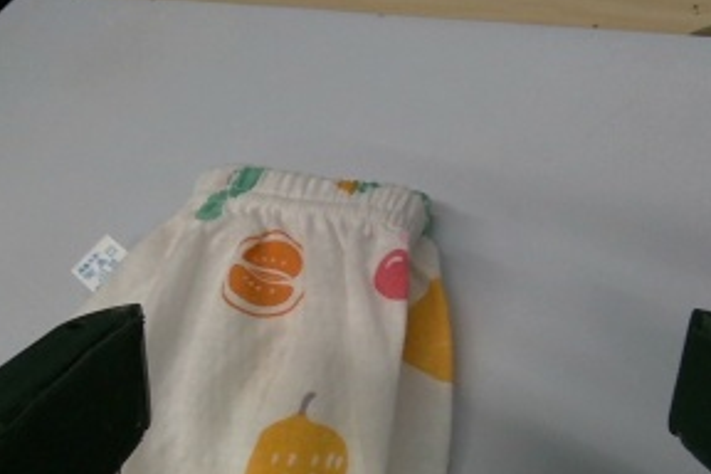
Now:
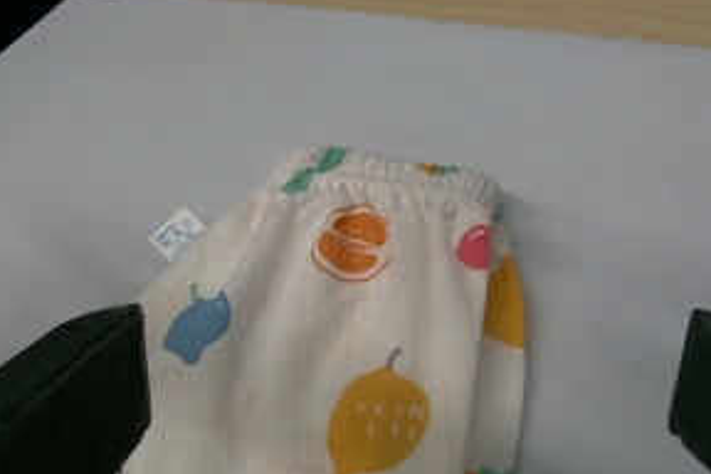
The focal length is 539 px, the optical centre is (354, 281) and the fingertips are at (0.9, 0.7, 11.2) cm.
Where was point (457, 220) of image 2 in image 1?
[375, 245]
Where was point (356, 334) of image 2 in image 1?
[272, 374]
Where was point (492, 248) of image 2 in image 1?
[417, 270]
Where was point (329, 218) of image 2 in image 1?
[240, 248]
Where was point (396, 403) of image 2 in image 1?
[310, 453]
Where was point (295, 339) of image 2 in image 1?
[207, 383]
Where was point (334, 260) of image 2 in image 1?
[245, 295]
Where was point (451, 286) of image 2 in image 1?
[367, 320]
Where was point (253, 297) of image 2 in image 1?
[163, 338]
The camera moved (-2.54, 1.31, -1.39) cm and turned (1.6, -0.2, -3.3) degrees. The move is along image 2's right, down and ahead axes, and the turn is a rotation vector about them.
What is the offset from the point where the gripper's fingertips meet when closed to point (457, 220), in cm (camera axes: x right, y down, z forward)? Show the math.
Same point in image 1: (375, 245)
Lens distortion: small
Corrected for the turn = (375, 245) rotated by (-1.6, 0.2, 3.3) degrees = (378, 261)
Shift in x = 378 − 457 = -79 px
Pixels from centre = 378 − 354 = 24 px
Depth = (focal length × move right − pixels from centre × move ahead) ÷ shift = (539 × (-2.54) − 24 × (-1.39)) ÷ (-79) = (-1369.06 − (-33.36)) ÷ (-79) = -1335.7 ÷ (-79) = 16.9 cm
Right of the camera = (x − centre x) × depth ÷ focal length = (457 − 354) × 16.9 ÷ 539 = 3.2 cm
Down from the camera = (y − centre y) × depth ÷ focal length = (220 − 281) × 16.9 ÷ 539 = -1.9 cm
Offset = (right, down, depth) − fingertips = (3.2, -1.9, 16.9) − (0.9, 0.7, 11.2) = (2.3, -2.6, 5.7) cm
Between the fingers? no
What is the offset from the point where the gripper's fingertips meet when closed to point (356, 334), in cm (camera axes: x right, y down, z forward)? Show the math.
Same point in image 1: (272, 374)
Lens distortion: small
Corrected for the turn = (272, 374) rotated by (-1.6, 0.2, 3.3) degrees = (268, 385)
Shift in x = 268 − 356 = -88 px
Pixels from centre = 268 − 354 = -86 px
Depth = (focal length × move right − pixels from centre × move ahead) ÷ shift = (539 × (-2.54) − (-86) × (-1.39)) ÷ (-88) = (-1369.06 − 119.54) ÷ (-88) = -1488.6 ÷ (-88) = 16.9 cm
Right of the camera = (x − centre x) × depth ÷ focal length = (356 − 354) × 16.9 ÷ 539 = 0.1 cm
Down from the camera = (y − centre y) × depth ÷ focal length = (334 − 281) × 16.9 ÷ 539 = 1.7 cm
Offset = (right, down, depth) − fingertips = (0.1, 1.7, 16.9) − (0.9, 0.7, 11.2) = (-0.8, 1.0, 5.7) cm
Between the fingers? no
